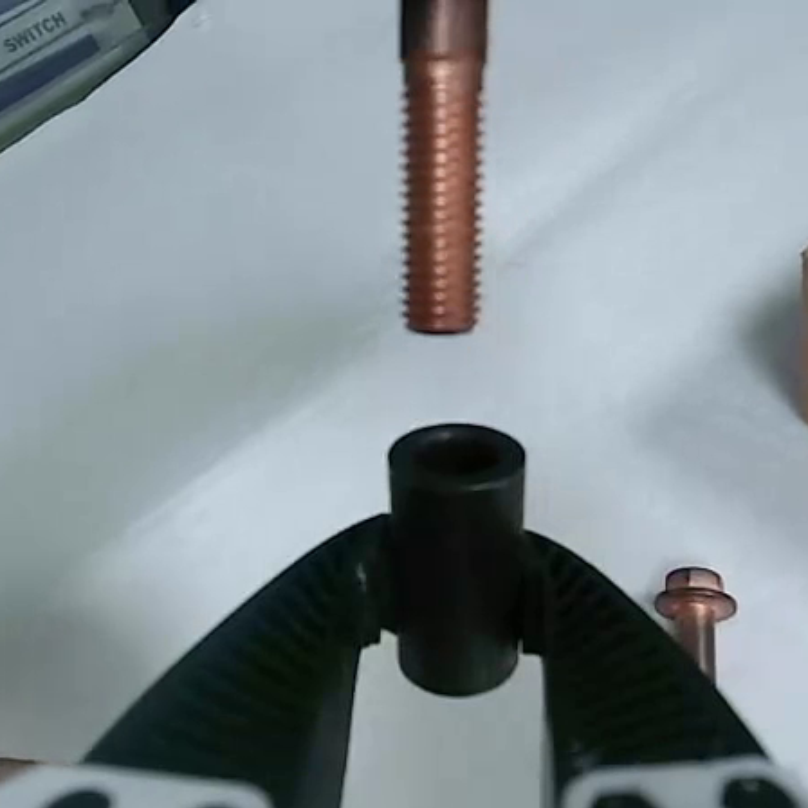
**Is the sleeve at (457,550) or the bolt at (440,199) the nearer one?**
bolt

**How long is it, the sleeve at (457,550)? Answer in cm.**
4

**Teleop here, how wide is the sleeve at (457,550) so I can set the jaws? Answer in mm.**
24

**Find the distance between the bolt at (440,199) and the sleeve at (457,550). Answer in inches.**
2

